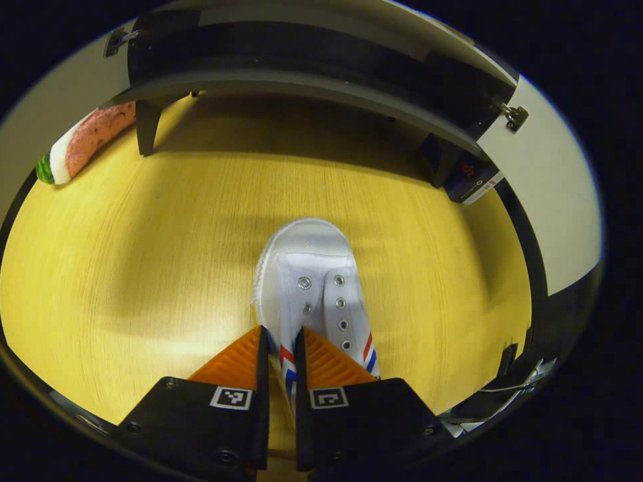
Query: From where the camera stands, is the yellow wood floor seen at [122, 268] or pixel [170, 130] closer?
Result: The yellow wood floor seen at [122, 268]
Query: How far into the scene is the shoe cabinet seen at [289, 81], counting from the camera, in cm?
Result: Approx. 14.2 centimetres
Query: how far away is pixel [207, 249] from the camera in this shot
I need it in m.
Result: Approx. 0.190 metres
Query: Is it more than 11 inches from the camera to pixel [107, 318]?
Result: No
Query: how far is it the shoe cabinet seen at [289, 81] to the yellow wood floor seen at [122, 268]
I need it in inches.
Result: Approx. 10.6 inches
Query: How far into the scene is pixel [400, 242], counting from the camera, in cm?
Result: Approx. 27.0 centimetres
